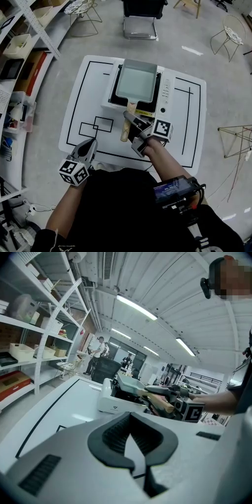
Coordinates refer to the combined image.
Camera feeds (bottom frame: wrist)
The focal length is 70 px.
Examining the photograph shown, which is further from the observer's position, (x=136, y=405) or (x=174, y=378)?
(x=174, y=378)

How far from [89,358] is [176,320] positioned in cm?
422.0

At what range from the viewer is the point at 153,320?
2.124 m

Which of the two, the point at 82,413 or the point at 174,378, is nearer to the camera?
the point at 82,413

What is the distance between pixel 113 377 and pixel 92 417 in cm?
147.9

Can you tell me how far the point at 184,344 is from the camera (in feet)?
6.322

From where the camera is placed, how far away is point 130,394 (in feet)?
1.158

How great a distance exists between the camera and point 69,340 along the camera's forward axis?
51.76 inches

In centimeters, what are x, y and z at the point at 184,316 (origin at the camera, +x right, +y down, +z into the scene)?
(153.6, -163.2, 129.1)

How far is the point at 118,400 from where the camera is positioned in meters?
0.275

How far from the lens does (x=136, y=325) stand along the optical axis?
9.428 feet

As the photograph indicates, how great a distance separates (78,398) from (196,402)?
0.435m

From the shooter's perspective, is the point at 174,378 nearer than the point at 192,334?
No

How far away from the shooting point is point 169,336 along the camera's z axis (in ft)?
8.312

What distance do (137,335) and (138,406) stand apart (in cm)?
430.3

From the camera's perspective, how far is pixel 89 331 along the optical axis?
3.499 m

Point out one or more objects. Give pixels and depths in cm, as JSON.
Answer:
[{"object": "stove", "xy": [113, 402], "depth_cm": 27.1}]

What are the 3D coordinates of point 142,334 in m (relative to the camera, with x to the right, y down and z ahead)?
(0.863, -2.265, 3.468)
